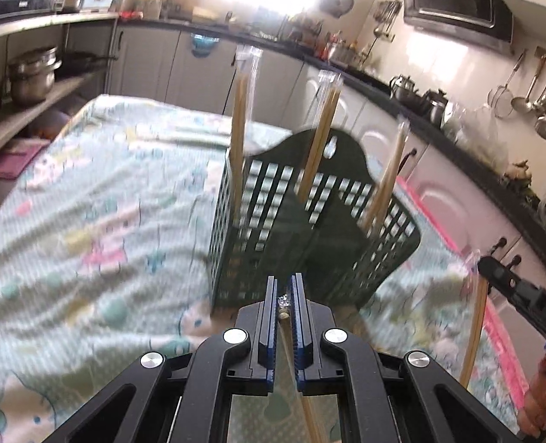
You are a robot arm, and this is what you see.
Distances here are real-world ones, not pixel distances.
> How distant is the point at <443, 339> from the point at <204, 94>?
Around 69.0 inches
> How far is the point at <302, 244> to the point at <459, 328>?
Around 12.6 inches
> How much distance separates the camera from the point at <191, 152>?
Around 16.4 inches
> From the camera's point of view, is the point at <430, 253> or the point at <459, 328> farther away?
The point at <430, 253>
